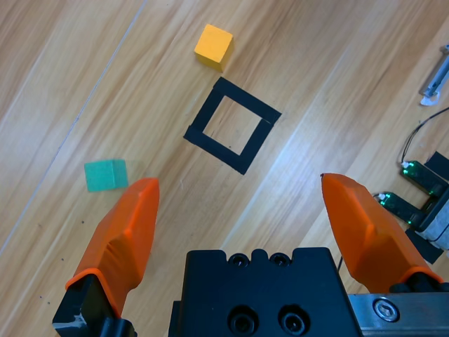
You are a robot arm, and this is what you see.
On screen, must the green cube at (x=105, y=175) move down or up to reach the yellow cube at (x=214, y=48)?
up
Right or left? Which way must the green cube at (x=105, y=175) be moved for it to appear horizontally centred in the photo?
right
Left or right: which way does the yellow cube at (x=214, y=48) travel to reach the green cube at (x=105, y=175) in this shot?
left
